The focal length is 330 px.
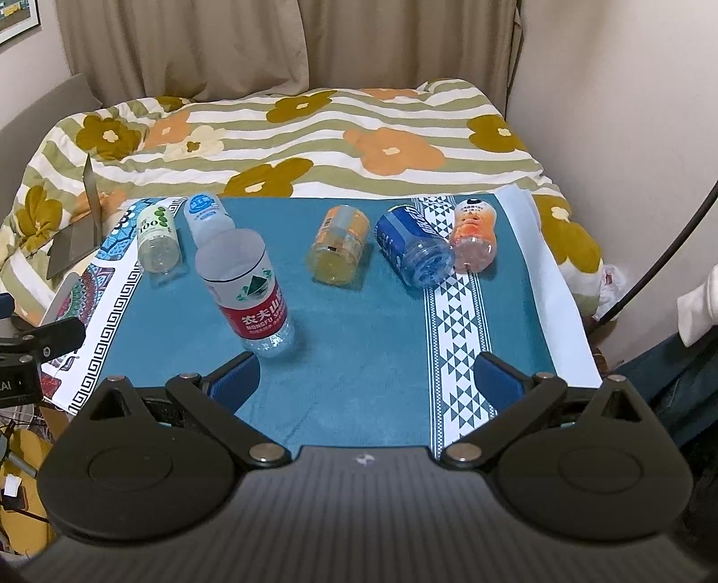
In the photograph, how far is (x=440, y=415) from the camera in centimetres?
28.6

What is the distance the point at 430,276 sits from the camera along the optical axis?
1.193 feet

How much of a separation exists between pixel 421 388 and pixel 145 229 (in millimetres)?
388

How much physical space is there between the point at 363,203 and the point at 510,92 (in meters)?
1.203

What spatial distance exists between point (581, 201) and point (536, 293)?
0.749m

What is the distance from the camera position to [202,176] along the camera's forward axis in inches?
34.53

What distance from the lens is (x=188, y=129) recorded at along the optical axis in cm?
108.4

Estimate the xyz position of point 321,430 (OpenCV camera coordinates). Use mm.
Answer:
(-38, 140, 279)

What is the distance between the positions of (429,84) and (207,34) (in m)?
1.033

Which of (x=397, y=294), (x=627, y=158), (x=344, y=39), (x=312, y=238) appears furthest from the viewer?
(x=344, y=39)

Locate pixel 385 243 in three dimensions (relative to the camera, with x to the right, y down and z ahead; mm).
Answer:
(25, -37, 382)

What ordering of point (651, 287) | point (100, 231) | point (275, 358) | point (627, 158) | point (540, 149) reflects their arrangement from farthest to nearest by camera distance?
point (540, 149) > point (100, 231) > point (627, 158) > point (651, 287) > point (275, 358)

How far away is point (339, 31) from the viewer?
1.155 m

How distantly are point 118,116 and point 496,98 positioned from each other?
1715 millimetres

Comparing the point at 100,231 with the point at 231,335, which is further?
the point at 100,231

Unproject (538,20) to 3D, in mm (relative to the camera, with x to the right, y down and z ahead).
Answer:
(653, -956, 843)

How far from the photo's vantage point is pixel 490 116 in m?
1.015

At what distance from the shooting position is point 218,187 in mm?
838

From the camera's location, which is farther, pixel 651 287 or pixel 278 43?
pixel 278 43

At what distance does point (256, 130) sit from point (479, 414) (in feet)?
3.637

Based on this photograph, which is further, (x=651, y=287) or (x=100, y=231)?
(x=100, y=231)

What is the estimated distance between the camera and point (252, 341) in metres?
0.304

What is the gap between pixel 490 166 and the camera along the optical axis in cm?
84.4
